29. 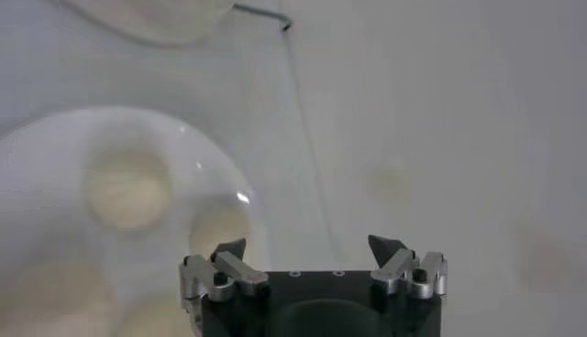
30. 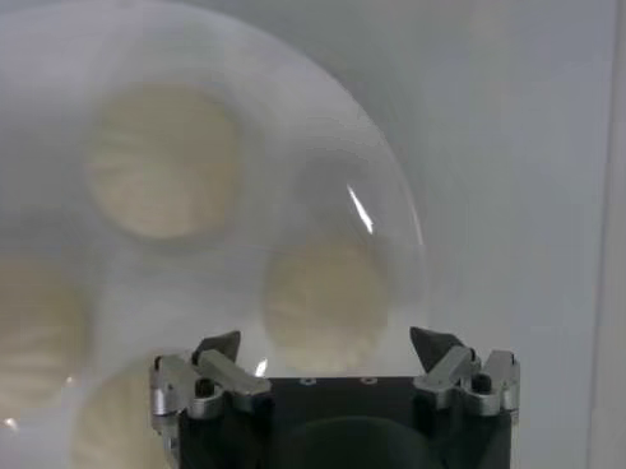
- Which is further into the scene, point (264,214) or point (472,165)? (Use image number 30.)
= point (472,165)
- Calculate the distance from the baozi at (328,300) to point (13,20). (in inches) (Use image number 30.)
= 8.7
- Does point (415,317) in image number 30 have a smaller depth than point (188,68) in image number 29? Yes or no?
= yes
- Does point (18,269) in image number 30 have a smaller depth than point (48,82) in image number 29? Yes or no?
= yes
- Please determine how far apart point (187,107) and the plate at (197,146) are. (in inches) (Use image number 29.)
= 2.6
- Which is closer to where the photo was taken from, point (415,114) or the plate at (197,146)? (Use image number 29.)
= plate at (197,146)
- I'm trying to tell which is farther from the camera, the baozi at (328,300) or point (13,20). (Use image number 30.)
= baozi at (328,300)
